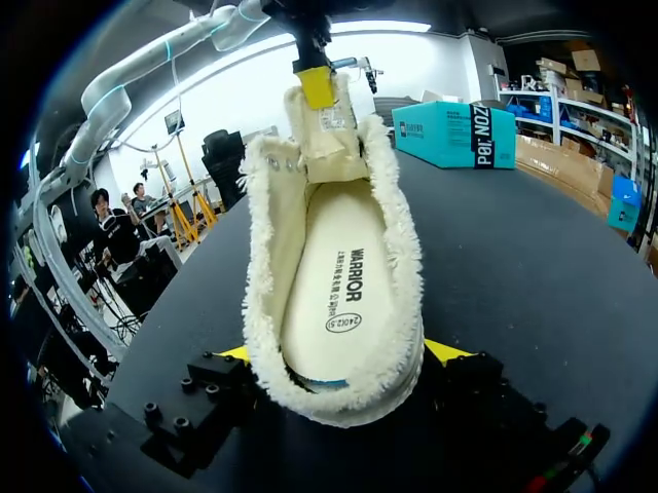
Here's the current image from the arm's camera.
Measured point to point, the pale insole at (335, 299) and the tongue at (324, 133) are 10.8 cm apart.
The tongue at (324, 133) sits 12.7 cm from the camera.
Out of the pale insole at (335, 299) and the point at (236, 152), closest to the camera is the pale insole at (335, 299).
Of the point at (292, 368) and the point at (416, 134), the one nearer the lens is the point at (292, 368).
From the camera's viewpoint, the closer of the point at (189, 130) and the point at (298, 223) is the point at (298, 223).
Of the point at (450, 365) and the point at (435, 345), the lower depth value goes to the point at (450, 365).
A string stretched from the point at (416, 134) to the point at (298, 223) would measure 48.1 cm.
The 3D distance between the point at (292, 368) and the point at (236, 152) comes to 227.4 cm.
